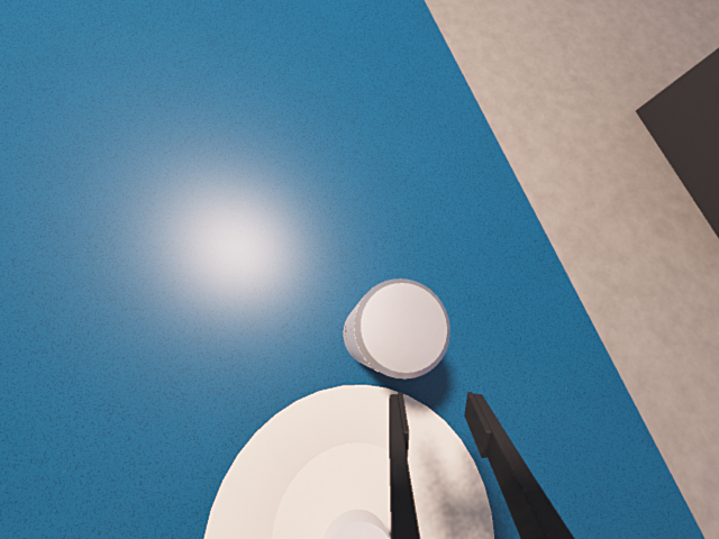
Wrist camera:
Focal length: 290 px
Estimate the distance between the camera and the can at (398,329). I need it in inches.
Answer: 7.4
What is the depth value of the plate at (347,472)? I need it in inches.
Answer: 10.6
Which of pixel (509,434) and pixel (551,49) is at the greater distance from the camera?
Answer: pixel (551,49)
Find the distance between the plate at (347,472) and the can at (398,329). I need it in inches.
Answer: 6.8
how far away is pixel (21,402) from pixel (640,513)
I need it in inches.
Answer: 23.6
